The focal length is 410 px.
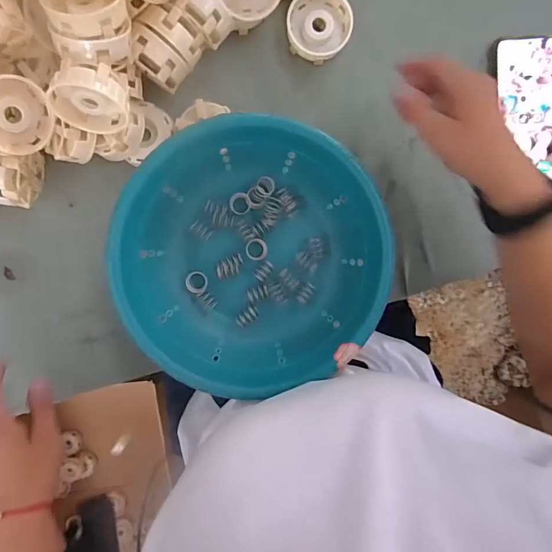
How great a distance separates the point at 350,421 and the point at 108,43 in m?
0.362

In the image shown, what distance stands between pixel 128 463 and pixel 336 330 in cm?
100.6

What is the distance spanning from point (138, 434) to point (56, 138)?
1.013 metres

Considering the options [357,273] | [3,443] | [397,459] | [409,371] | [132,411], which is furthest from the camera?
[132,411]

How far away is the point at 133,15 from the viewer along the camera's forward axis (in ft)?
1.235

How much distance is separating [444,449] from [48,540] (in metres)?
0.327

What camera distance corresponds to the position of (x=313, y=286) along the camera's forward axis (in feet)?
1.526

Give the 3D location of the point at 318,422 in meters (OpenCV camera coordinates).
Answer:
(0.031, 0.106, 0.300)

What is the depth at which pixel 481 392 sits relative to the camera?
1.178 m

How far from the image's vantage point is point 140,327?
38.9cm

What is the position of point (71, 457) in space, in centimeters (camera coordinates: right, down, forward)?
(-56.5, 50.2, 113.8)

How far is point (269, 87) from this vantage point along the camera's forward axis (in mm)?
472

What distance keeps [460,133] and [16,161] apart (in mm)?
398

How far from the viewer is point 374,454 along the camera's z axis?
0.879 feet

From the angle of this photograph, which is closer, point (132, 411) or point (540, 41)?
point (540, 41)

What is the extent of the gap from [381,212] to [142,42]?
277 mm

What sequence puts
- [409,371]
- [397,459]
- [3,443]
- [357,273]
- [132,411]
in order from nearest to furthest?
[397,459]
[3,443]
[357,273]
[409,371]
[132,411]

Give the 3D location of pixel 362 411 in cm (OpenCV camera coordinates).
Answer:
(6.2, 9.7, 29.9)

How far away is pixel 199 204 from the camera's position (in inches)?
17.98

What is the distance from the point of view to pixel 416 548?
8.43 inches

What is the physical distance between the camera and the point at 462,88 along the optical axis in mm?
326

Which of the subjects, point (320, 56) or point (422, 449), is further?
point (320, 56)

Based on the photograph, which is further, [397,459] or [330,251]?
[330,251]
